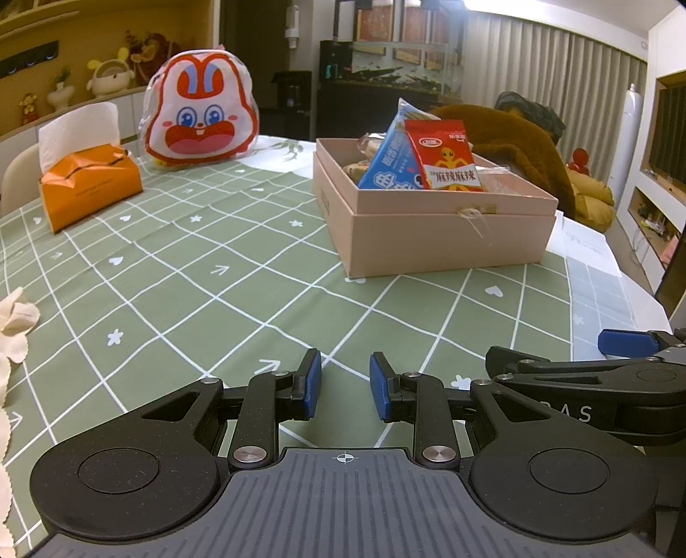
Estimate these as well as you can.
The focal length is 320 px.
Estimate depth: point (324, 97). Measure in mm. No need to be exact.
around 2082 millimetres
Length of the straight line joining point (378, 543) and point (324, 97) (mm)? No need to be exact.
around 2486 millimetres
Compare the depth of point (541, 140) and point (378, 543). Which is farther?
point (541, 140)
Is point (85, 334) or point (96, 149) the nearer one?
point (85, 334)
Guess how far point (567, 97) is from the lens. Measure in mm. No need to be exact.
around 2960 millimetres
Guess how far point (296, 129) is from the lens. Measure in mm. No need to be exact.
around 2233 millimetres
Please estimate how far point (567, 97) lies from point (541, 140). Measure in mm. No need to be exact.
around 4057 millimetres
